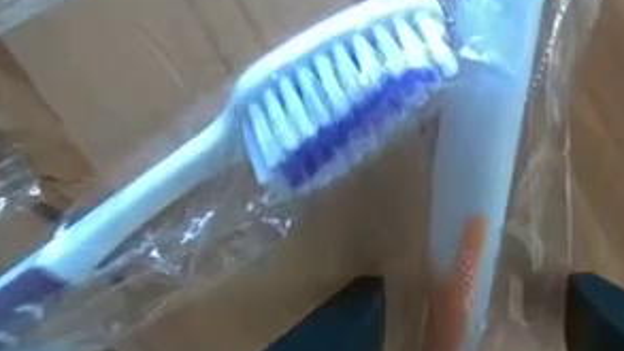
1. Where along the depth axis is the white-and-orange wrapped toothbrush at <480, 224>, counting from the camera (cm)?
9.2 cm
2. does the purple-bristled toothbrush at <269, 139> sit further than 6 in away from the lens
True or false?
false
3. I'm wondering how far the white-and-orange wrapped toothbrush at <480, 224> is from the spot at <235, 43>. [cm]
4.2 cm
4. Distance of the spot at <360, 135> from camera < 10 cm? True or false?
true
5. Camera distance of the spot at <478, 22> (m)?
0.086 m
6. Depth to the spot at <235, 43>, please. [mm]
97 mm
